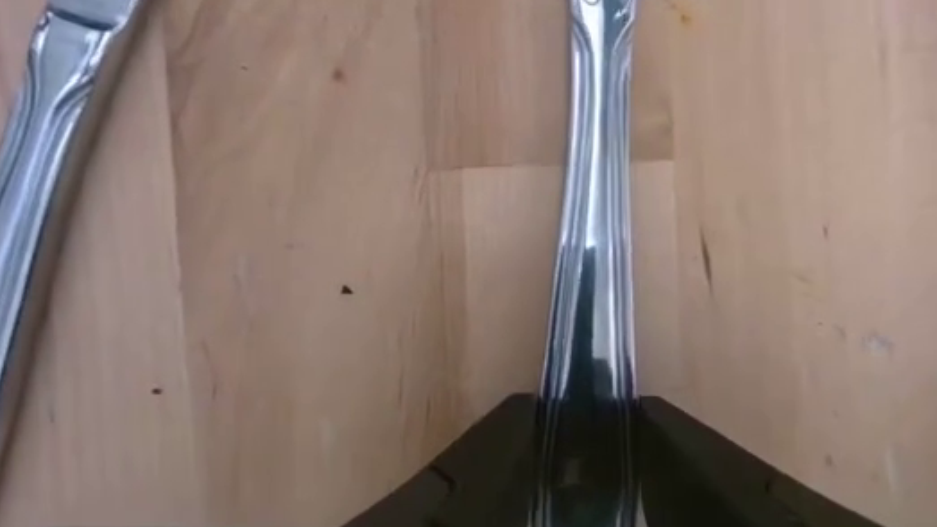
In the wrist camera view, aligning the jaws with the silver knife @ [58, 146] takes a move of 7.9 cm to the left and 5.0 cm up.
